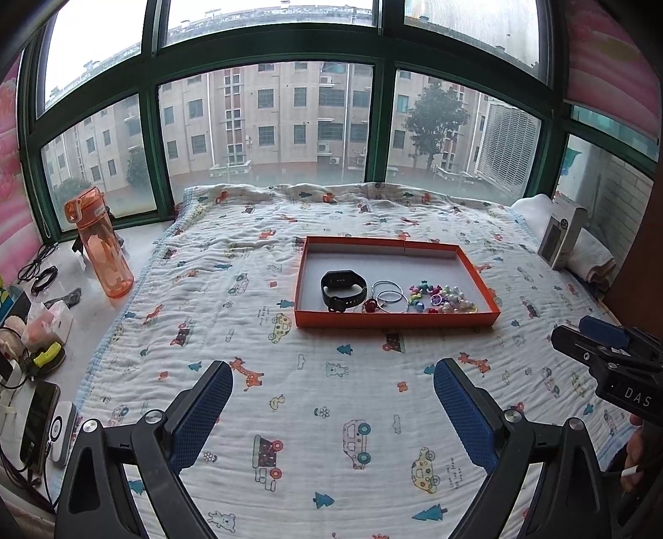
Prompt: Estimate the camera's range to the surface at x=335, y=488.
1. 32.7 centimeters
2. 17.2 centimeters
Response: 2

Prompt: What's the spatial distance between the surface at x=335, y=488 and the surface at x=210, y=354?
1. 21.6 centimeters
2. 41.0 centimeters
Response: 1

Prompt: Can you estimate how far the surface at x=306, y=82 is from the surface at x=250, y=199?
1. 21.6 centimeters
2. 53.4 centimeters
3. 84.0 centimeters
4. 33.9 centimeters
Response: 4

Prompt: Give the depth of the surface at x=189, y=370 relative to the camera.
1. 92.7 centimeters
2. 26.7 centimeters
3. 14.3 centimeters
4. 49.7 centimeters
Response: 2

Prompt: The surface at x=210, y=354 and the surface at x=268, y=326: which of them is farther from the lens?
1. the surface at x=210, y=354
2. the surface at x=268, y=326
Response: 2

